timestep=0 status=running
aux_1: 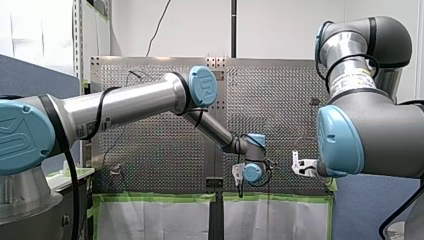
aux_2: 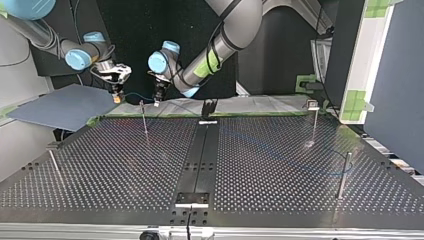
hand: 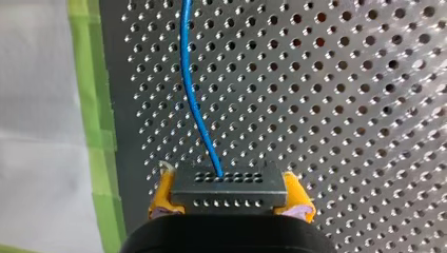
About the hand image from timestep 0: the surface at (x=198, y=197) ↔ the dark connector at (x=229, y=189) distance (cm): 1.1
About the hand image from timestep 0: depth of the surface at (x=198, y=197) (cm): 10.9
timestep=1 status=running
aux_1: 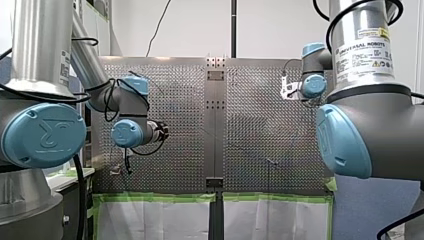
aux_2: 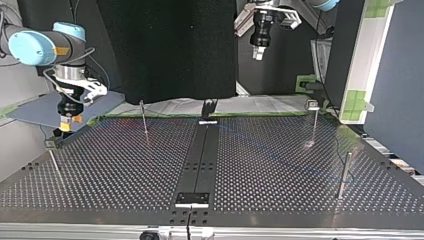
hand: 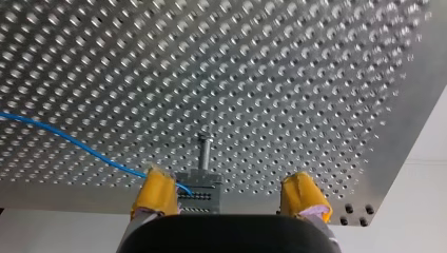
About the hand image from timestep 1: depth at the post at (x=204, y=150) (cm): 37.2
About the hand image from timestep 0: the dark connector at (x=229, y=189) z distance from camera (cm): 11.0
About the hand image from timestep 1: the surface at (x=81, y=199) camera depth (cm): 47.3
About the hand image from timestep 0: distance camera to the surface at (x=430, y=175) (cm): 29.1
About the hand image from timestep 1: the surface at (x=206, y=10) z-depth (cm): 29.0
